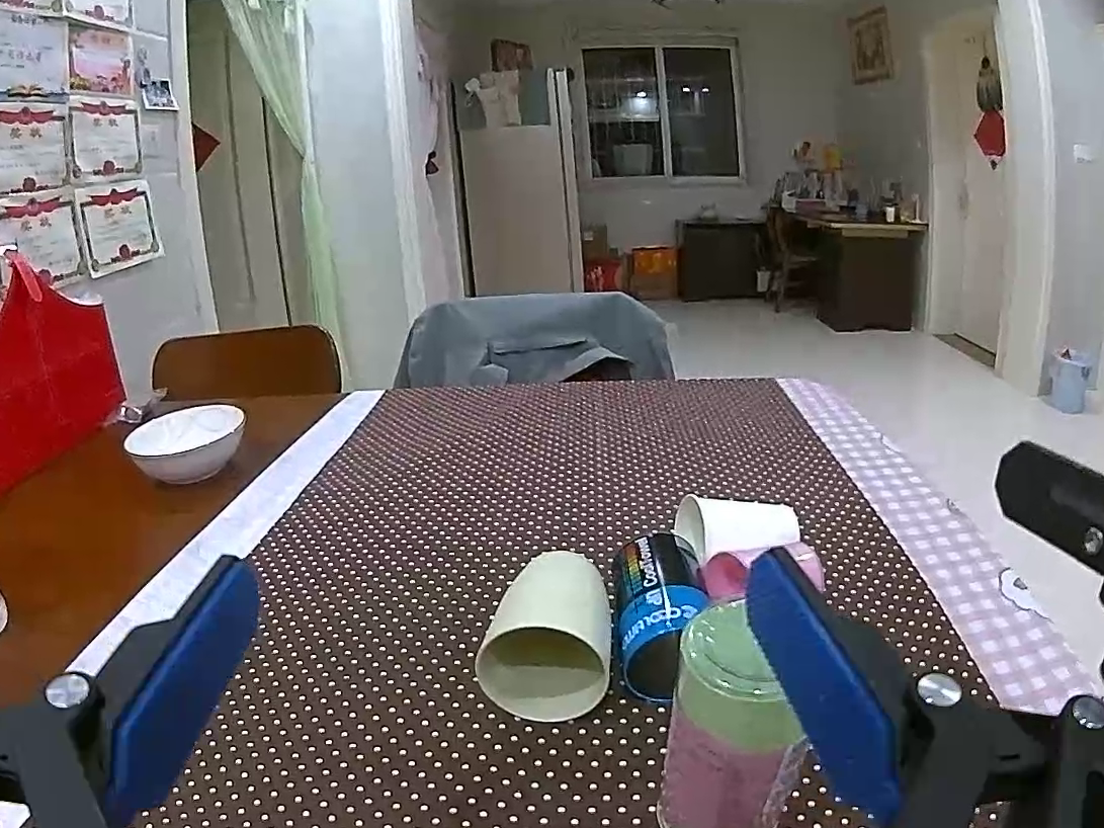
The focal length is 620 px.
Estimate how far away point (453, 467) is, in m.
0.70
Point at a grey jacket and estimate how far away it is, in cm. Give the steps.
Position in the image: (529, 337)
Edges: (403, 343), (666, 334)
Size in pixels = sqrt((666 - 403)**2 + (343 - 334)**2) = 263 px
True size ~ 49.9 cm
Depth = focal length * true size / size in pixels = 620 * 49.9 / 263 = 117.6 cm
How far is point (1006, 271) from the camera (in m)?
2.46
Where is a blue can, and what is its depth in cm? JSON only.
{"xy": [650, 609], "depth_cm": 35.1}
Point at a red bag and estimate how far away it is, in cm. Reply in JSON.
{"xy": [8, 376], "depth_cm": 71.8}
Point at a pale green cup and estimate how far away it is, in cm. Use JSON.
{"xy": [547, 650], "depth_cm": 38.0}
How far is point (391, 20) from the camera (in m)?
2.22
